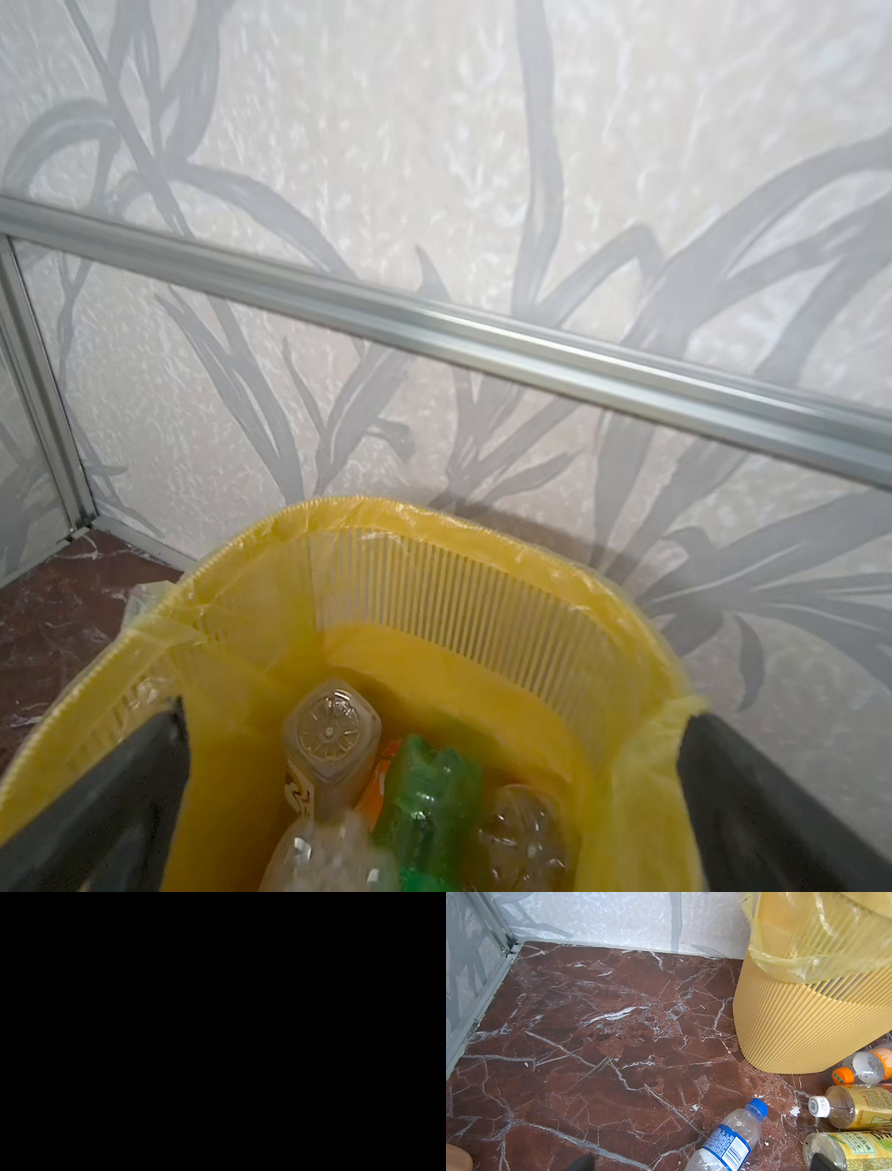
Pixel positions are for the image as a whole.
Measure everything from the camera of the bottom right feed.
Q1. Compute the depth of the spot at (607, 1141) in camera coordinates. Report lengths in millimetres.
A1. 321 mm

Q2. How far away from the viewer does the blue-capped bottle at (723, 1148) sit in millimetres?
A2. 261 mm

Q3. What is the depth value of the spot at (454, 973) in millimetres?
A3. 483 mm

Q4. Distance, the blue-capped bottle at (723, 1148) to the spot at (586, 906) in millimetres?
A4. 527 mm

Q5. how far is the spot at (454, 973) from the spot at (877, 1009) in real life
Report lengths in millimetres.
A5. 689 mm

